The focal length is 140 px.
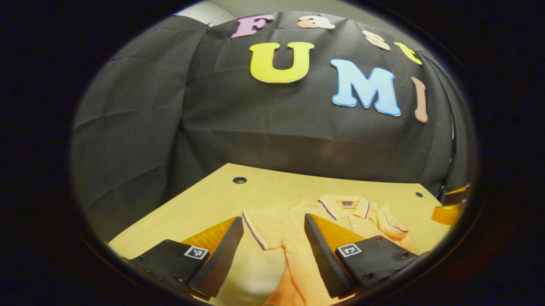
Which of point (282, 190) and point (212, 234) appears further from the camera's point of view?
point (282, 190)

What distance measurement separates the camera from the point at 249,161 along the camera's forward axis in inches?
27.13

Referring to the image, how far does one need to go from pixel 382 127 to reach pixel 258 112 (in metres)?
0.62

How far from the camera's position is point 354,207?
348 mm

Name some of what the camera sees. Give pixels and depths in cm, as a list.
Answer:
- shirt (298, 237): 25.7 cm

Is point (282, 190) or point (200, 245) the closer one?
point (200, 245)

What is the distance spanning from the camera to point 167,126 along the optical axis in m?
0.68

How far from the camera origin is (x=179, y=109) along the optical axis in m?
0.72

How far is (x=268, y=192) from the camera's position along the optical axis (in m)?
0.46

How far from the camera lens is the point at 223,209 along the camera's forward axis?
0.35m

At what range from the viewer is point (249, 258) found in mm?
199

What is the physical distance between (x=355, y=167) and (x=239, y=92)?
72.2 centimetres

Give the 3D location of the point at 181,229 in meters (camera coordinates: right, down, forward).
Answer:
(-0.231, 0.207, 0.239)

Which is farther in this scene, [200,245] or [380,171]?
[380,171]

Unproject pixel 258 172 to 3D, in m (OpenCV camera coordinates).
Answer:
(-0.067, 0.083, 0.629)

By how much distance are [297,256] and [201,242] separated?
21.8 cm

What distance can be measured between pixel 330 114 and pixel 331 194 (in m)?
0.39

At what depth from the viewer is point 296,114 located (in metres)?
0.58
